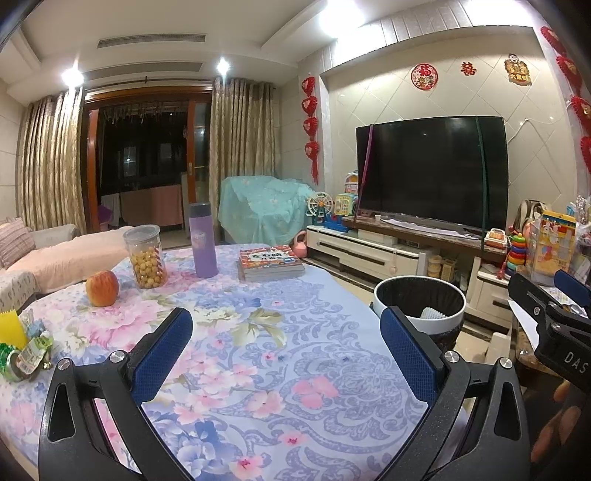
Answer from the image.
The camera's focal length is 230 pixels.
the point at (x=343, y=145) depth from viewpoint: 207 centimetres
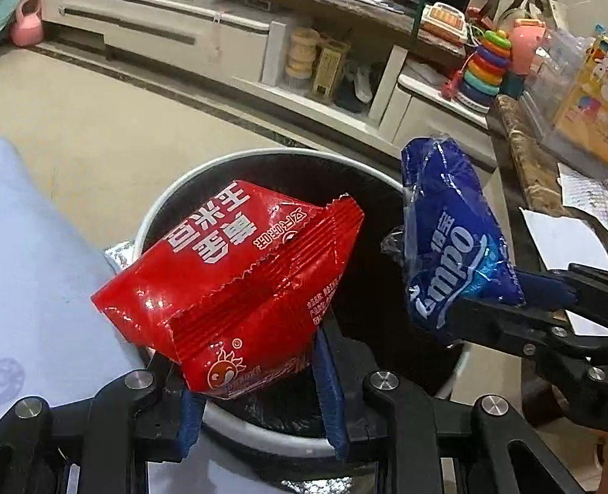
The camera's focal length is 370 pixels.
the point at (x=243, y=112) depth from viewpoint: 117 centimetres
